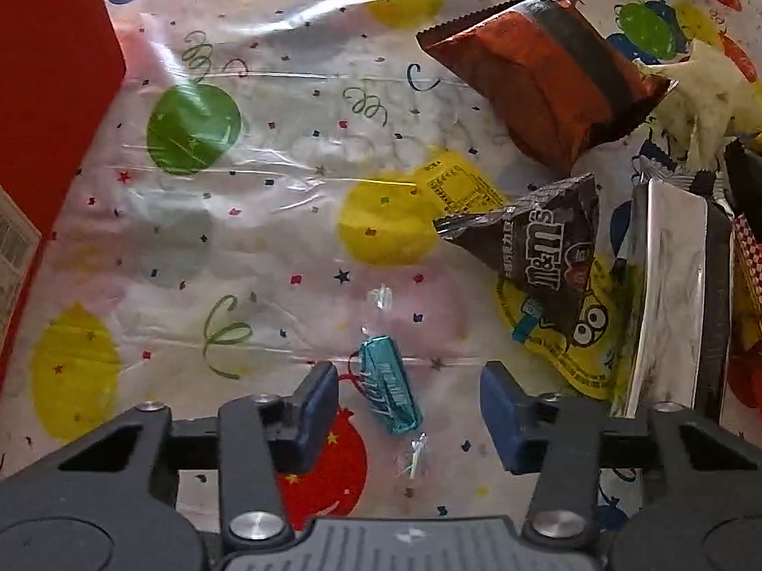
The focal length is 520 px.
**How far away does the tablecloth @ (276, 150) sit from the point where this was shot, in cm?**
21 centimeters

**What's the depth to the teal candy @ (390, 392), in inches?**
7 inches

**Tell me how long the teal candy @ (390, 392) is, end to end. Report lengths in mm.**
35 millimeters

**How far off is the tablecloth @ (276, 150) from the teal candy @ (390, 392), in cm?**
11 centimeters

